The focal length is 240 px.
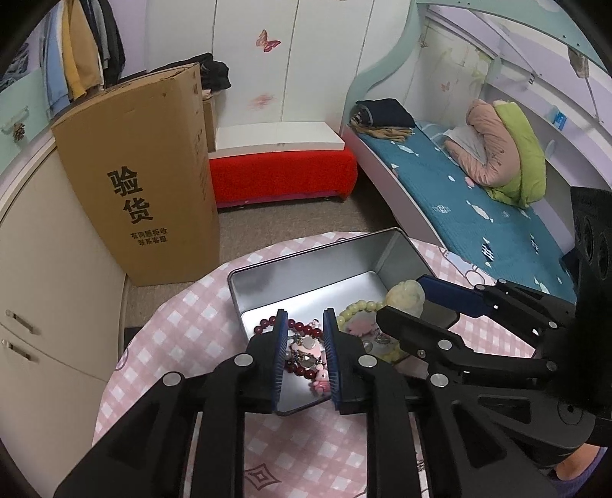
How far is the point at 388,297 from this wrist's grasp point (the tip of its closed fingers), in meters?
0.055

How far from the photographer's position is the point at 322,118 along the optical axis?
126.4 centimetres

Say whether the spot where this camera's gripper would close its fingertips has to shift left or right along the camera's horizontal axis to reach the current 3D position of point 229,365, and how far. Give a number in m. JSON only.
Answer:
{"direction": "left", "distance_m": 0.027}

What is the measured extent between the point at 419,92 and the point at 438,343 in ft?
5.641

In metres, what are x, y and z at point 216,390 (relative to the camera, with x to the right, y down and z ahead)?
(-0.028, 0.042, 0.061)

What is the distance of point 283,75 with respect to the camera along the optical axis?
39.07 inches

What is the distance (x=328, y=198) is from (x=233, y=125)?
0.724 m

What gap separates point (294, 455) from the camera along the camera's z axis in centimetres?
13.2

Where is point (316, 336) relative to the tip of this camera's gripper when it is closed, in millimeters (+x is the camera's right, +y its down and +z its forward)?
(7, 29, 53)

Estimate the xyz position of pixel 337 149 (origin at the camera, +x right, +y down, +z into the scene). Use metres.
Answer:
(0.152, -0.551, 1.121)

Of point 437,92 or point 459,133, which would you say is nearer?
point 459,133

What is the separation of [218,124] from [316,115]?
58.4 cm

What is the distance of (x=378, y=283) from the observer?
0.765ft

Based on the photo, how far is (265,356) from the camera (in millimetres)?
85

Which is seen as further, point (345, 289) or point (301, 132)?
point (301, 132)

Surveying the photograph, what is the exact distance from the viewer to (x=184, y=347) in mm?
172

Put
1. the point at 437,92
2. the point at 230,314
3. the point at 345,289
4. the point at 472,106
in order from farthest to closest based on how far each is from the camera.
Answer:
1. the point at 437,92
2. the point at 472,106
3. the point at 345,289
4. the point at 230,314

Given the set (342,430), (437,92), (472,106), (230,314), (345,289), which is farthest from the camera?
(437,92)

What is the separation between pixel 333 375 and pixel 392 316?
5.9 centimetres

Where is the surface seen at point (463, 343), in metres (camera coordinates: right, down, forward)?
(0.076, 0.042, 0.091)

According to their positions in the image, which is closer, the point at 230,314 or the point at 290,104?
the point at 230,314

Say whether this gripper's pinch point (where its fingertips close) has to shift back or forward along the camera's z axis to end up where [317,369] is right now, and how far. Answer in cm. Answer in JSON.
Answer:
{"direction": "forward", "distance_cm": 4.1}

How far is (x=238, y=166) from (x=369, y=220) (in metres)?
0.795

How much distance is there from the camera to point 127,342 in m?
0.752

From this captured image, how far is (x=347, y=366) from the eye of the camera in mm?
79

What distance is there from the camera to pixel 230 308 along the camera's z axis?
0.201 m

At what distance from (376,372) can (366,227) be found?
129.4 cm
